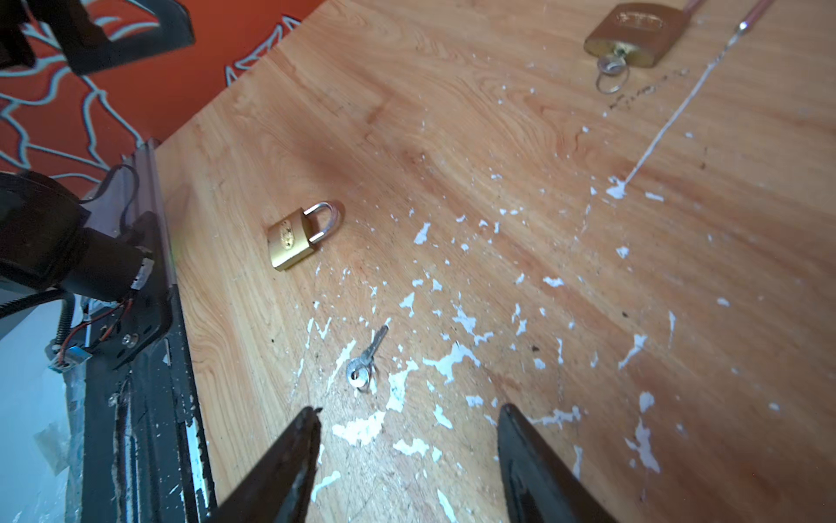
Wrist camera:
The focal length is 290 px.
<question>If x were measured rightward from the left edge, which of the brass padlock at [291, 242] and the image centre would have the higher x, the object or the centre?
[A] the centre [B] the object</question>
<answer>A</answer>
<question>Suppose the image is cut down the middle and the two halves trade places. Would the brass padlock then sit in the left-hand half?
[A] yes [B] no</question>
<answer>B</answer>
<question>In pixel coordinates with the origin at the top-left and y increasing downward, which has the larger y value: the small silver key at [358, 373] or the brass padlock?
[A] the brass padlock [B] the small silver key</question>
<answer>B</answer>
